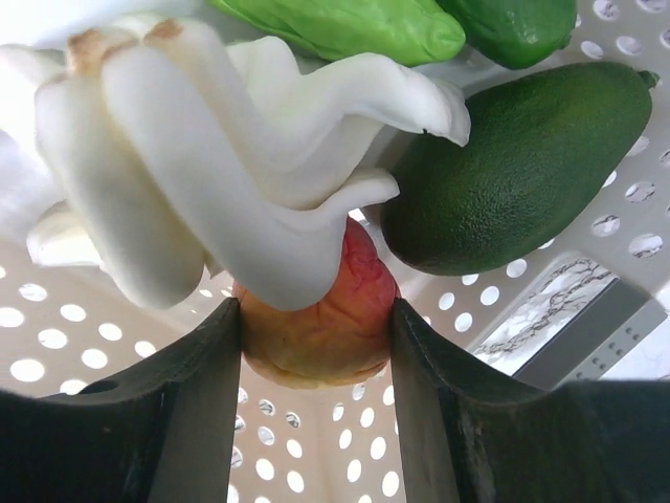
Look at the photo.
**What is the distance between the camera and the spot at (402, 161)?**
5.8 inches

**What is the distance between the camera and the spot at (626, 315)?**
4.7 inches

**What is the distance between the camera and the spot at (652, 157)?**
5.3 inches

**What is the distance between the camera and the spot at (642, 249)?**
4.9 inches

